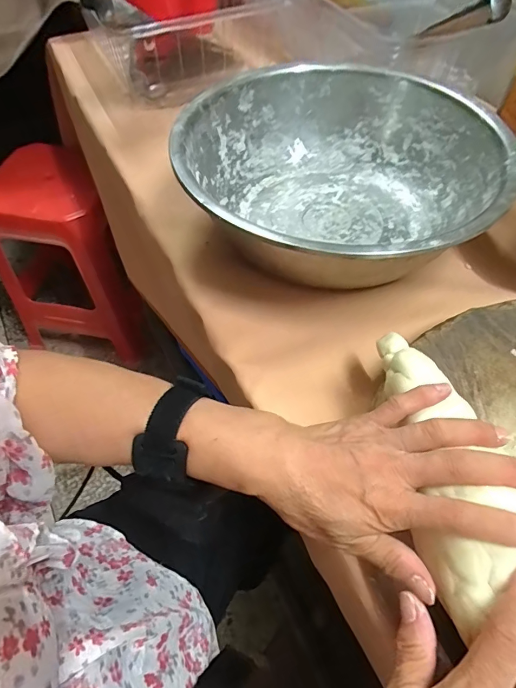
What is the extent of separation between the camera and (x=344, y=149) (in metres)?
0.577

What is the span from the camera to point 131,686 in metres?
0.256

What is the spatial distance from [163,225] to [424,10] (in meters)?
0.648

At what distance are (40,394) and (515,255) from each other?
502 mm

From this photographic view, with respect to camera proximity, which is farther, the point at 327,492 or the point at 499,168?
the point at 499,168

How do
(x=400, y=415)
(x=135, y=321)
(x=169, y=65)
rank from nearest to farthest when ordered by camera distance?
(x=400, y=415), (x=169, y=65), (x=135, y=321)

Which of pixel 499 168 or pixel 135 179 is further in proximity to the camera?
pixel 135 179

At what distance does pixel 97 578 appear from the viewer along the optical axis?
1.076 ft

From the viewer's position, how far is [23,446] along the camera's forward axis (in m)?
0.240

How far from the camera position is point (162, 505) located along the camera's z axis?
0.946 feet

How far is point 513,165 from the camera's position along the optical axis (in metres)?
0.407

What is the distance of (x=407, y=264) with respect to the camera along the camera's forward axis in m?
0.384

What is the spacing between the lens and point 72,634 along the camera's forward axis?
0.821 ft

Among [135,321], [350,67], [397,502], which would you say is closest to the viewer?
[397,502]

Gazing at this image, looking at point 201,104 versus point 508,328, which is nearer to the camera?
point 508,328

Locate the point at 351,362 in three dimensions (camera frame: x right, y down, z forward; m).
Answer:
(0.089, 0.019, 0.390)

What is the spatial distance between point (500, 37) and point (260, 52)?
39.9cm

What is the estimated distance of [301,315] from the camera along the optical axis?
0.411 metres

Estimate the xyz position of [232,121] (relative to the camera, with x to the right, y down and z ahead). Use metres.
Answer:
(-0.031, -0.272, 0.522)

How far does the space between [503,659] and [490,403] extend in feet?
0.618

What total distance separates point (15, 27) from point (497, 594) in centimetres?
121.7

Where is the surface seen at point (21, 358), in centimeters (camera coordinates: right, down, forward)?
(-15.6, 1.0, 27.0)

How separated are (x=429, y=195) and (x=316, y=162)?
15.9 centimetres
